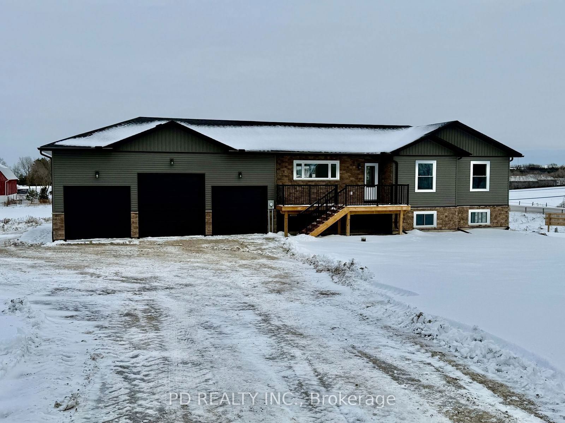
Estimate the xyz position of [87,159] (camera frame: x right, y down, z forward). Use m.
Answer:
(-8.50, -2.26, 20.50)

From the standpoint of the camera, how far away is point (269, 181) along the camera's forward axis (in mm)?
23078

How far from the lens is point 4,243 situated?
20453 millimetres

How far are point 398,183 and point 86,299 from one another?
17.4m

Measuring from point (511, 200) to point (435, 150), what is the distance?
4023 centimetres

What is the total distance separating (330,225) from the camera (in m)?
21.1

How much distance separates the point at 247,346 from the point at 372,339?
196 cm

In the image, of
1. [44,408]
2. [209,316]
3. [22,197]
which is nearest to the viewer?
[44,408]

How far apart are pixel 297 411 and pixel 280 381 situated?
76 cm

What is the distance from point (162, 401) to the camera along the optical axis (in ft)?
16.6

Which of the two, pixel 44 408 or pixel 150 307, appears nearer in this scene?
pixel 44 408

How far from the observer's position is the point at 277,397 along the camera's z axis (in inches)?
207

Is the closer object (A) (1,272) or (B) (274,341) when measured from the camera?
(B) (274,341)

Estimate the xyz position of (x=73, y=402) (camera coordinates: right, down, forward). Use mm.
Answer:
(-2186, 2001, 4926)

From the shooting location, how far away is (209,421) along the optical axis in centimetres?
470

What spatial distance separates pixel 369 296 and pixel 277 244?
9.45m

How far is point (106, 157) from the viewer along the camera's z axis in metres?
20.7

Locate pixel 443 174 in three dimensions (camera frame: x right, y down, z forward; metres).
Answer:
(8.29, -1.90, 24.30)

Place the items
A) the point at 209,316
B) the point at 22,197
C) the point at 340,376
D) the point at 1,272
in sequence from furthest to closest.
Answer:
the point at 22,197, the point at 1,272, the point at 209,316, the point at 340,376

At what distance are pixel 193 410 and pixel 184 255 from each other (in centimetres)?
1177

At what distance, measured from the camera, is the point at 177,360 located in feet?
20.6

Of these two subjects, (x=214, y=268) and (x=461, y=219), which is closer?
(x=214, y=268)

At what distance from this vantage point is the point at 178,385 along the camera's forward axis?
5.47m
